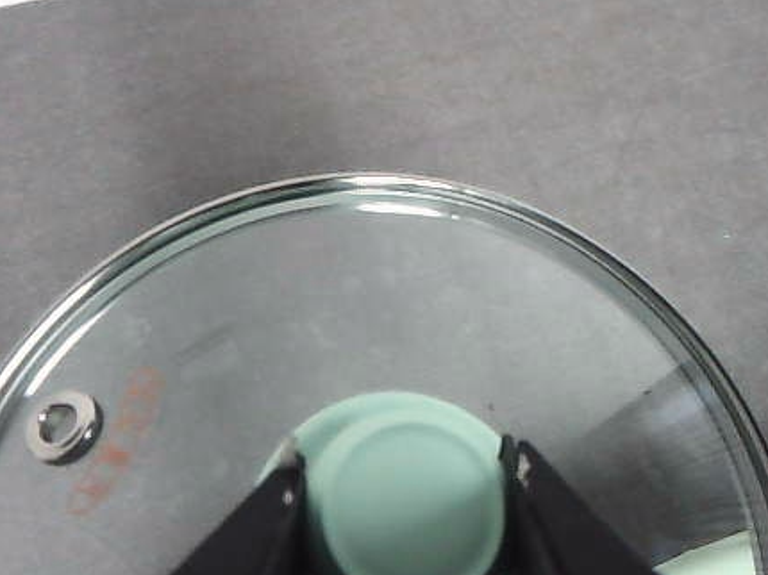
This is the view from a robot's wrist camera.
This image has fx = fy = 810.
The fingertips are 23.0 centimetres off the table.
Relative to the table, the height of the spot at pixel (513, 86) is 0.0 centimetres.
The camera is 35.4 centimetres above the table.
